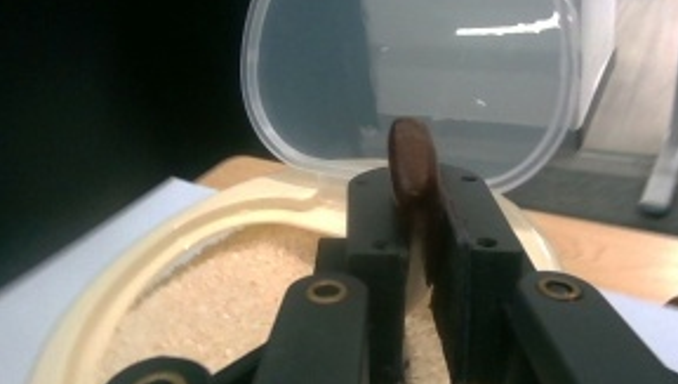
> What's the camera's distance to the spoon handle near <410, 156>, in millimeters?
93 millimeters.
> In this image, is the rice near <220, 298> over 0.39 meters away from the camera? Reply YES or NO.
NO.
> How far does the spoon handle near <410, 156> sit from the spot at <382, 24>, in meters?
0.147 meters.
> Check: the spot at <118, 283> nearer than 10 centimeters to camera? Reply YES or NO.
NO.
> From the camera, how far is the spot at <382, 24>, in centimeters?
22.3 centimeters.
